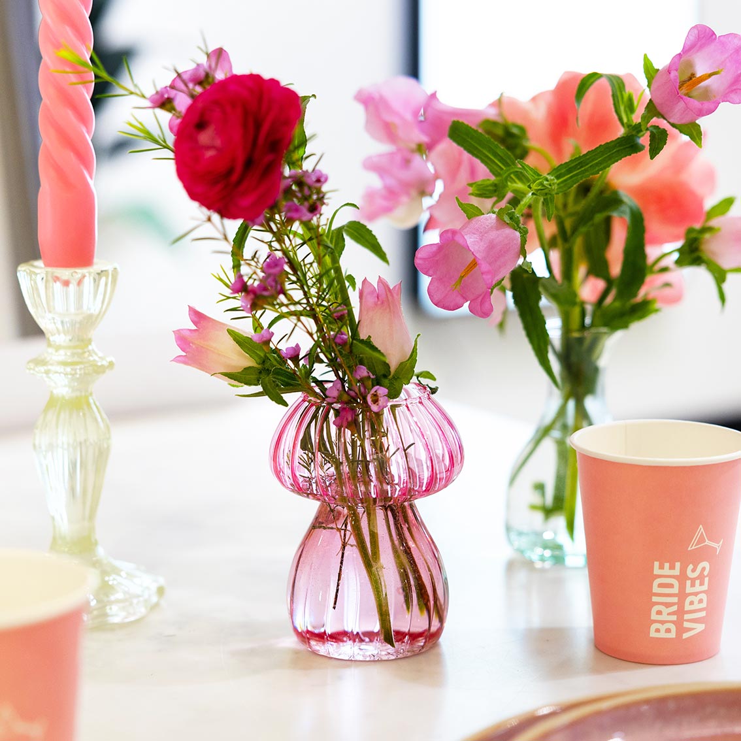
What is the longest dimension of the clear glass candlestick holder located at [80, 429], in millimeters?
164
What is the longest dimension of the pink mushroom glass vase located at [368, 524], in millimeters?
105
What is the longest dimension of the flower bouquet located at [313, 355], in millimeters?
263
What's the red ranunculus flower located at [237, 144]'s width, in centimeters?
5.1
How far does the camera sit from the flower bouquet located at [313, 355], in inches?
24.8
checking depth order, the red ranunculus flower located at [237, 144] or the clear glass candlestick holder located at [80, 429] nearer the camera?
red ranunculus flower
